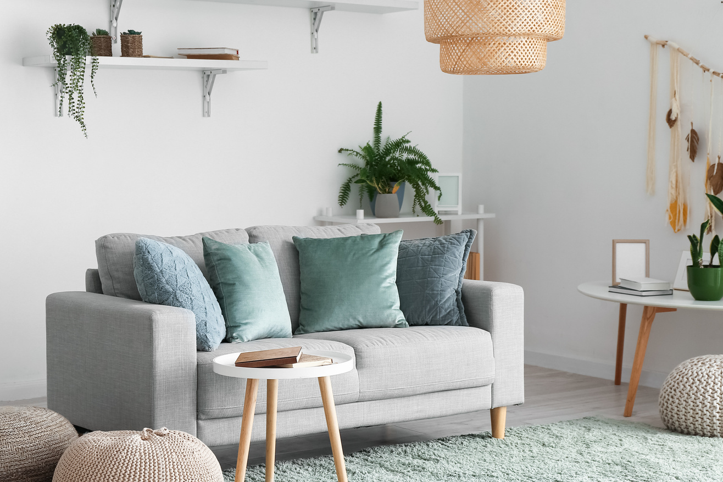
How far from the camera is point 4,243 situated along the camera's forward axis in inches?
180

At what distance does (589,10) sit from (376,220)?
5.08 feet

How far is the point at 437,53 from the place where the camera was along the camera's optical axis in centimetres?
593

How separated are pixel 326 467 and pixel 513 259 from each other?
2773mm

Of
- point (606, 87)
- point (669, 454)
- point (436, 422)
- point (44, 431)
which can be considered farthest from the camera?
point (606, 87)

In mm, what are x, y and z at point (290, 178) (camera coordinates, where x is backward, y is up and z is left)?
(-5408, 332, 378)

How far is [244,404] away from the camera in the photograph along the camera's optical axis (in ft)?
9.90

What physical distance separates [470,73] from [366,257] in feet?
3.08

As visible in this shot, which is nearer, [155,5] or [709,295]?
[709,295]

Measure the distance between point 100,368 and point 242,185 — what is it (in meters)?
2.04

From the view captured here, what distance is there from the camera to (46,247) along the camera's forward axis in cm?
469

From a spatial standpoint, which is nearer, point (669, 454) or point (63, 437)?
point (63, 437)

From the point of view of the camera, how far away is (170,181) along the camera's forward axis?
16.4 feet

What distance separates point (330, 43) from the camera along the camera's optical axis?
5.53m

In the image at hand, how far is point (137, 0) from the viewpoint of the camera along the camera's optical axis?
4869mm

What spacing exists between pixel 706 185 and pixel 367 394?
219 centimetres

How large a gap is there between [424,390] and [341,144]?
2.27 meters

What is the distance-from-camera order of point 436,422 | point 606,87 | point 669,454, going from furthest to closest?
point 606,87, point 436,422, point 669,454

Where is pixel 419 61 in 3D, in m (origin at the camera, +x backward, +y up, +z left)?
(-5.86, 1.02, -0.33)

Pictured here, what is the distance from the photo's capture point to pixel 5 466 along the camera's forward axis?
2.78 m

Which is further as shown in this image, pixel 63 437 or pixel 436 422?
pixel 436 422

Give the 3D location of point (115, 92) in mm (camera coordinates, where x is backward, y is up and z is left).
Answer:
(-4831, 710, 1172)

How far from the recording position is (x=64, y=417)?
3.07 m
